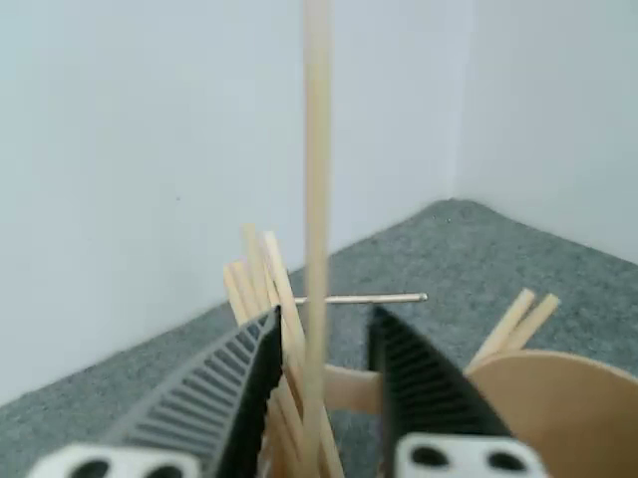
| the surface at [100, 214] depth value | 36.3 centimetres |
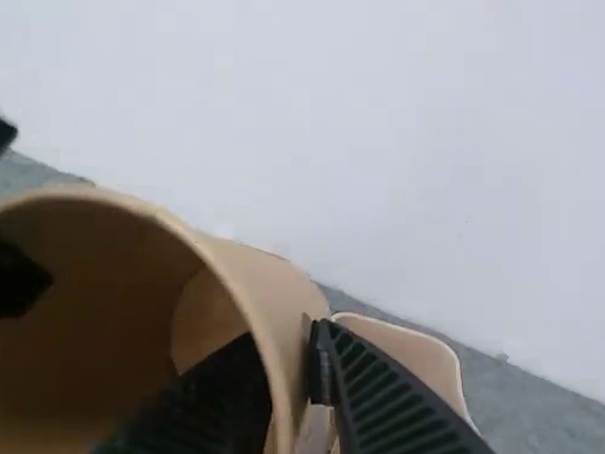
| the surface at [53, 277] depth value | 15.6 centimetres |
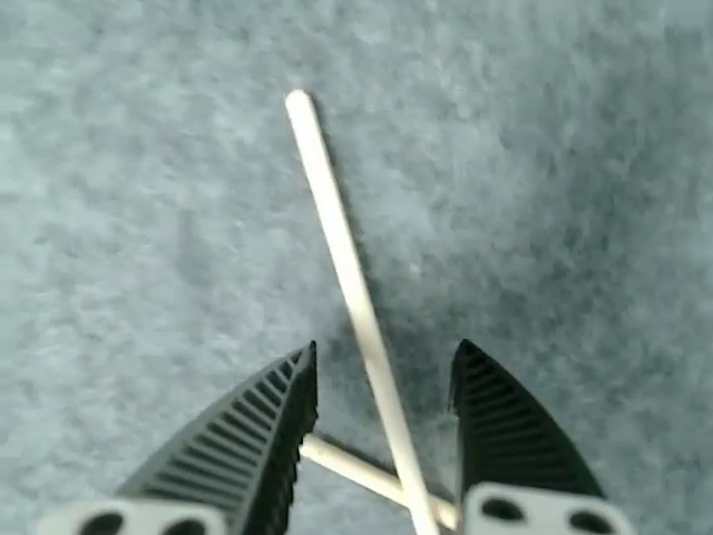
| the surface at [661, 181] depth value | 12.6 centimetres |
